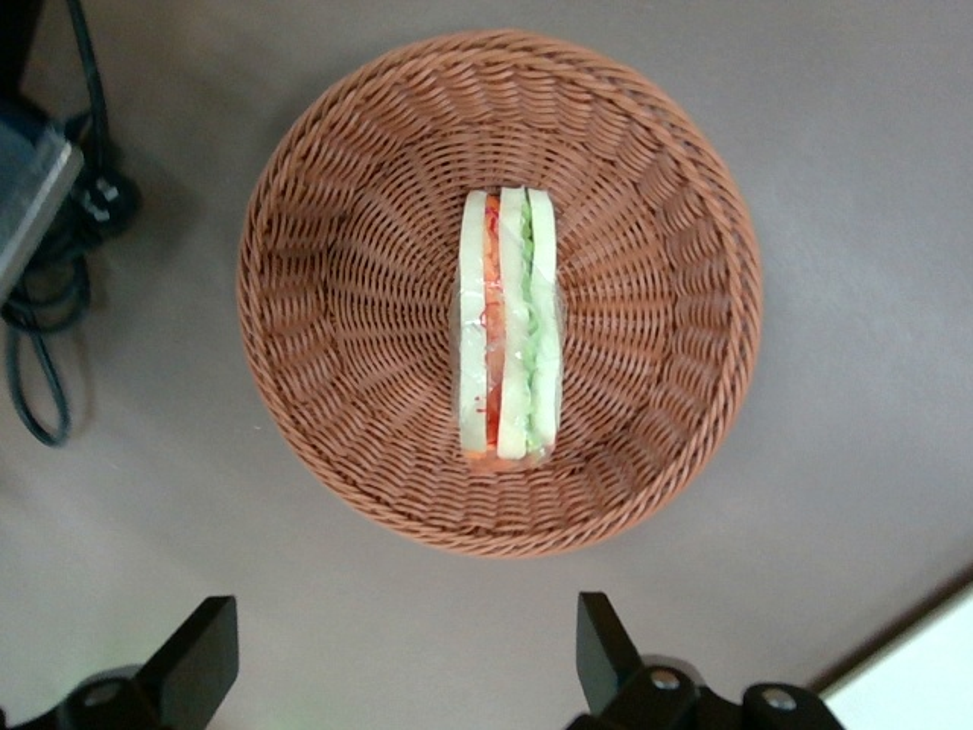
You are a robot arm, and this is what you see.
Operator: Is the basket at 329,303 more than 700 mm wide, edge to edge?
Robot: Nope.
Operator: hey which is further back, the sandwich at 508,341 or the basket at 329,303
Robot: The basket, I'd say.
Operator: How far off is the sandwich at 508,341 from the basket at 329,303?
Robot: It's about 154 mm.
